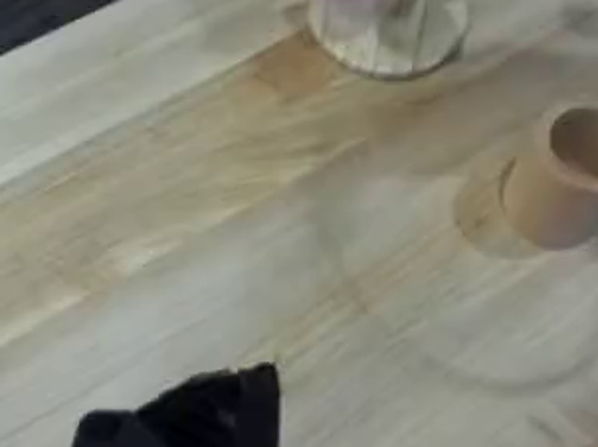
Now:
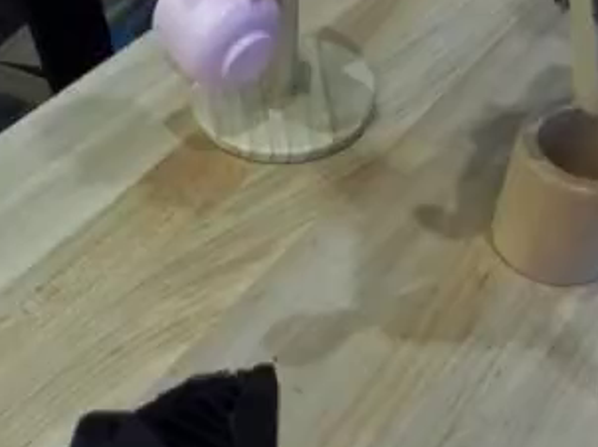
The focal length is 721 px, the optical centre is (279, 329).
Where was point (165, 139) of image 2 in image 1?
[280, 26]
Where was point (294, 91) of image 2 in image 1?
[396, 13]
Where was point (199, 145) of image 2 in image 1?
[305, 40]
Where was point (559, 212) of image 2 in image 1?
[545, 190]
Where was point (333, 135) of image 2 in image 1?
[413, 64]
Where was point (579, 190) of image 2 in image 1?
[562, 179]
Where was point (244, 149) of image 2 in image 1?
[338, 55]
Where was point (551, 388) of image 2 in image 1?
[493, 317]
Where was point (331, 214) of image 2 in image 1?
[387, 133]
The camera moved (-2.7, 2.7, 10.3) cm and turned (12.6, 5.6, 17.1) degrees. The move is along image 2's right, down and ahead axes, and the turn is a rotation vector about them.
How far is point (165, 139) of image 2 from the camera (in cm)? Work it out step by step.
In image 1: (280, 26)
Lens distortion: small
Without the rotation = (280, 26) rotated by (-12.6, -5.6, -17.1) degrees = (150, 218)
Shift in y = 218 − 139 = 79 px
Pixels from centre = 218 − 329 = -111 px
Depth = (focal length × move down − pixels from centre × move ahead) ÷ shift = (721 × 2.7 − (-111) × 10.3) ÷ 79 = (1946.7 − (-1143.3)) ÷ 79 = 3090 ÷ 79 = 39.1 cm
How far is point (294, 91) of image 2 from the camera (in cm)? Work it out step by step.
In image 1: (396, 13)
Lens distortion: small
Without the rotation = (396, 13) rotated by (-12.6, -5.6, -17.1) degrees = (252, 179)
Shift in y = 179 − 91 = 88 px
Pixels from centre = 179 − 329 = -150 px
Depth = (focal length × move down − pixels from centre × move ahead) ÷ shift = (721 × 2.7 − (-150) × 10.3) ÷ 88 = (1946.7 − (-1545)) ÷ 88 = 3491.7 ÷ 88 = 39.7 cm
